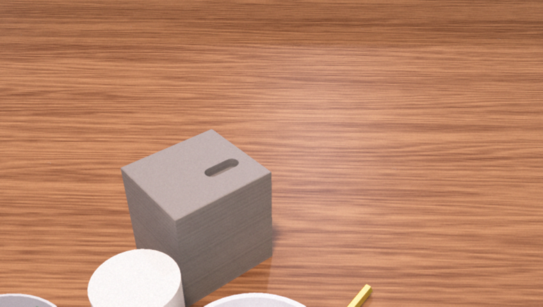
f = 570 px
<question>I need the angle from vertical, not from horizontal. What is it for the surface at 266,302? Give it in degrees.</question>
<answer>2°</answer>
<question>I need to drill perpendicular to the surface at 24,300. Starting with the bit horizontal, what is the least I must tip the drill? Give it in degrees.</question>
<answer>1°</answer>
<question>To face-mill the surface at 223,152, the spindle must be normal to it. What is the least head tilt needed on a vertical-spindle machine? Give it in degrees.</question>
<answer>0°</answer>
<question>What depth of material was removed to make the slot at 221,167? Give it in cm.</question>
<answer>0.6 cm</answer>
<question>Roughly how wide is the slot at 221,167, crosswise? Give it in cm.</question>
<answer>0.9 cm</answer>
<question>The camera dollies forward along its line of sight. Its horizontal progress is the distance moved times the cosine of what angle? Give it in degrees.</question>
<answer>35°</answer>
